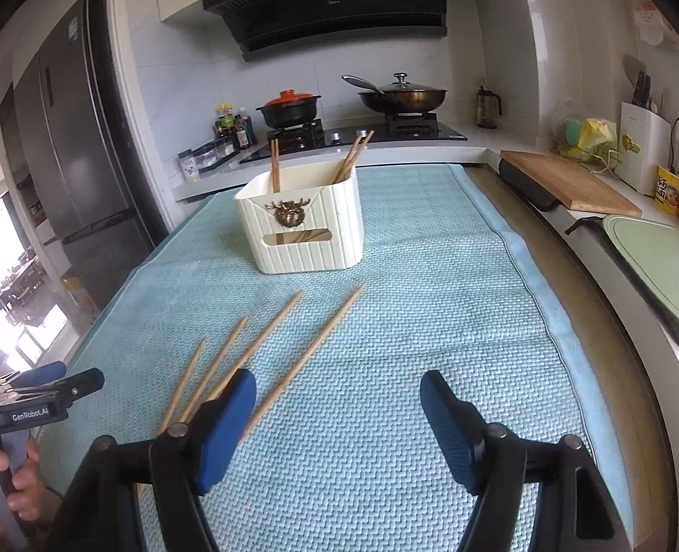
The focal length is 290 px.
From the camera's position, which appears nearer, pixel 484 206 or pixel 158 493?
pixel 158 493

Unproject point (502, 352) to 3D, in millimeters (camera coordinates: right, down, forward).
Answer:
(168, 76, 249)

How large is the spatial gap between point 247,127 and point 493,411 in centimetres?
140.1

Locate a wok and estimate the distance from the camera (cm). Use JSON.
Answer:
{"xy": [401, 98], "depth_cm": 78.3}

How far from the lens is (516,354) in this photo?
0.800ft

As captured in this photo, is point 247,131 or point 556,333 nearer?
point 556,333

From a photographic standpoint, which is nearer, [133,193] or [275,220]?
[275,220]

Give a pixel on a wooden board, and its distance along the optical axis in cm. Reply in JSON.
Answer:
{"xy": [568, 184], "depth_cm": 38.4}

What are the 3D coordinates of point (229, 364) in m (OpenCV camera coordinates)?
(-0.125, 0.098, 0.292)

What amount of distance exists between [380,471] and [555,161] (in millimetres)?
733

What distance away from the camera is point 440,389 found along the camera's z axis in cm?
9.2

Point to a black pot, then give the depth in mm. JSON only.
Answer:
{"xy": [290, 110], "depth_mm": 897}

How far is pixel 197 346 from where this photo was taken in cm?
32.3

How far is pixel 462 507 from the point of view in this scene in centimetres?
14.4

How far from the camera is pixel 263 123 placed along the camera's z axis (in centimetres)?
123.2

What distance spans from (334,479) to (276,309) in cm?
21.8

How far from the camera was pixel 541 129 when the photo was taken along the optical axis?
65.6 centimetres

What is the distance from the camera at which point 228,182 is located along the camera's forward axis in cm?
83.3

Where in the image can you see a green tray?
(665, 263)

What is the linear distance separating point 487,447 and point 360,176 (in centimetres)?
71.7

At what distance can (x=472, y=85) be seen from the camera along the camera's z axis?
0.994m
